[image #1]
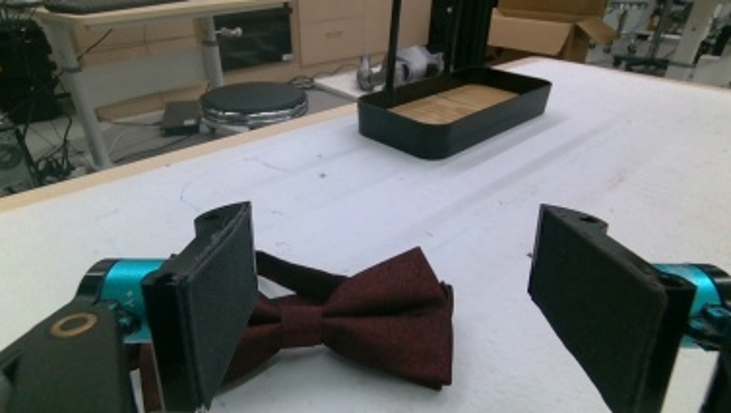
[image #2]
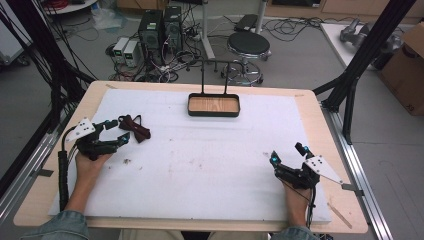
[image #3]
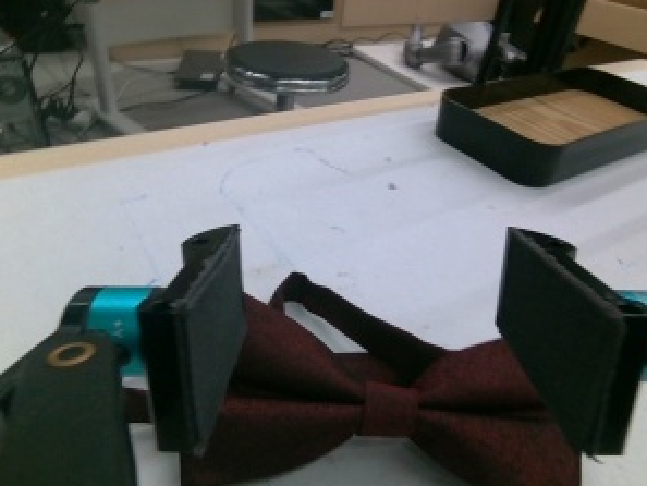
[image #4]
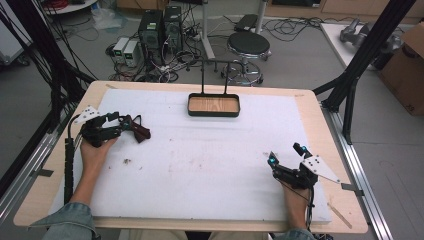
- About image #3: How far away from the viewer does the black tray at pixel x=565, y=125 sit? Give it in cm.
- 36.5 cm
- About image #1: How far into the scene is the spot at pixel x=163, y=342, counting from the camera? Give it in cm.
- 6.7 cm
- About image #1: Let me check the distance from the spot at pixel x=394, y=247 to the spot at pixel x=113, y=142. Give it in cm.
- 211.9 cm
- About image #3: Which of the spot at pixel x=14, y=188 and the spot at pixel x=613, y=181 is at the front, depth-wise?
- The spot at pixel x=14, y=188
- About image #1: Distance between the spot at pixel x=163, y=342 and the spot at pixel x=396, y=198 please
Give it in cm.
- 22.8 cm
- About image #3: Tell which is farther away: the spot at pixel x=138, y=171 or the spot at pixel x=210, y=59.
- The spot at pixel x=210, y=59
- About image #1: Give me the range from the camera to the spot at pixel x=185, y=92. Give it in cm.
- 231.6 cm
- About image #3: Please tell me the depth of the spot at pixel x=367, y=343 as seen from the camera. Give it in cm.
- 17.2 cm
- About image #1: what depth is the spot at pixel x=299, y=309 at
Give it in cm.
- 16.3 cm
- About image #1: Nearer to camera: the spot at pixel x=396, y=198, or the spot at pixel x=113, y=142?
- The spot at pixel x=396, y=198
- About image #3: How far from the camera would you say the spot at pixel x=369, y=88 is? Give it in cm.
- 227.3 cm
